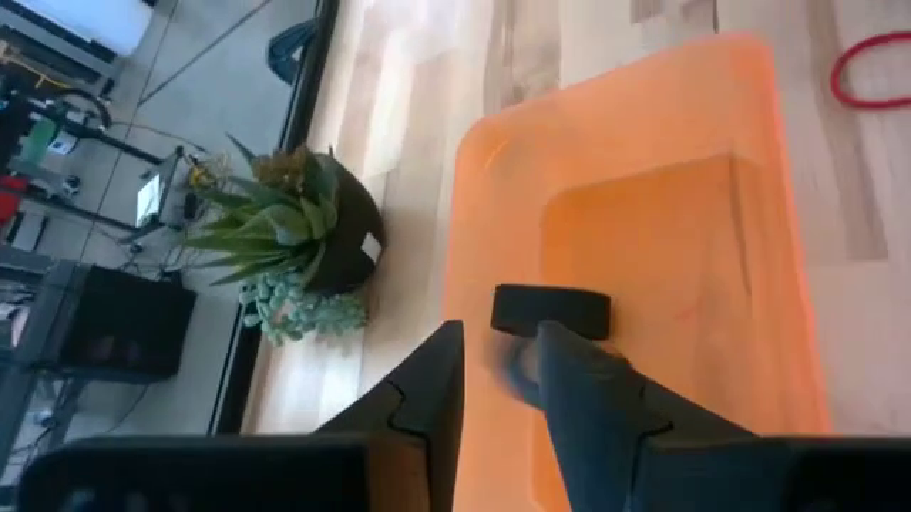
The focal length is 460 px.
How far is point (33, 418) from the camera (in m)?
2.35
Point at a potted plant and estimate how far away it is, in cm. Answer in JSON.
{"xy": [295, 232], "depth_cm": 24.8}
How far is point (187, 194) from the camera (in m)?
2.83
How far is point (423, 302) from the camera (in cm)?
29.4
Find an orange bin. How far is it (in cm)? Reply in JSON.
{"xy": [621, 199], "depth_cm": 23.2}
